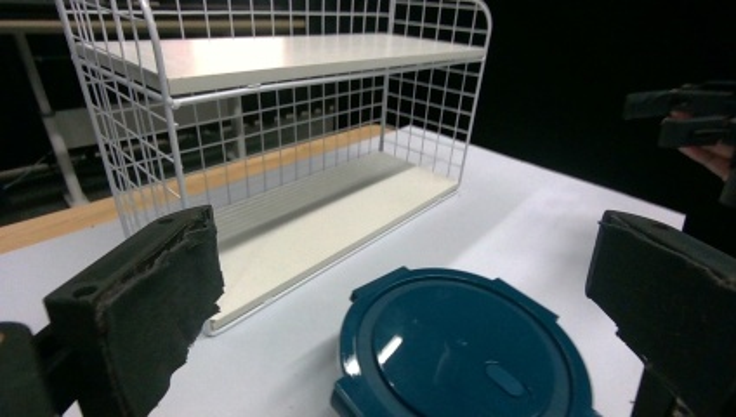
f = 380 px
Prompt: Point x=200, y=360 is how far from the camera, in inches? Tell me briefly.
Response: Point x=200, y=360 lies at roughly 11.1 inches from the camera.

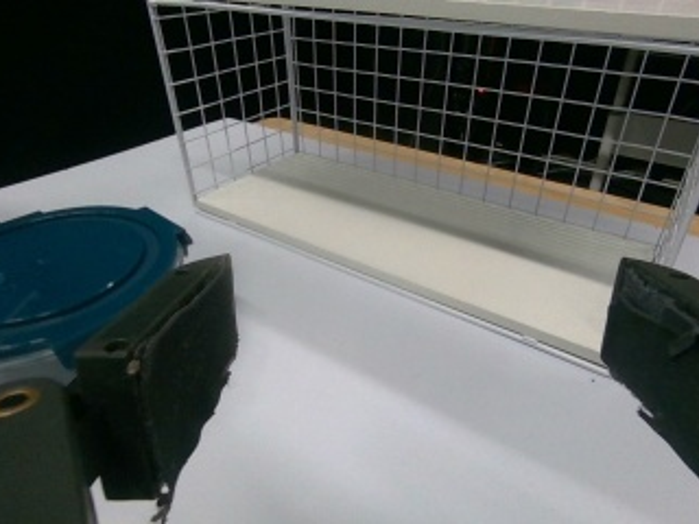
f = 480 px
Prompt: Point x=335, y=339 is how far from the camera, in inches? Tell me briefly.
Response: Point x=335, y=339 lies at roughly 12.7 inches from the camera.

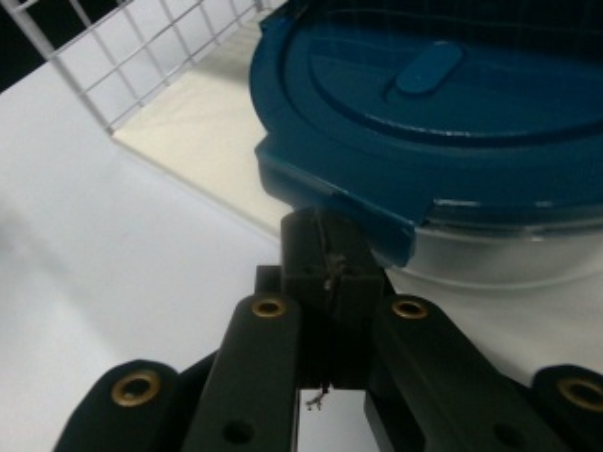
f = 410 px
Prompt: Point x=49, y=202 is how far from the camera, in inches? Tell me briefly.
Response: Point x=49, y=202 lies at roughly 10.1 inches from the camera.

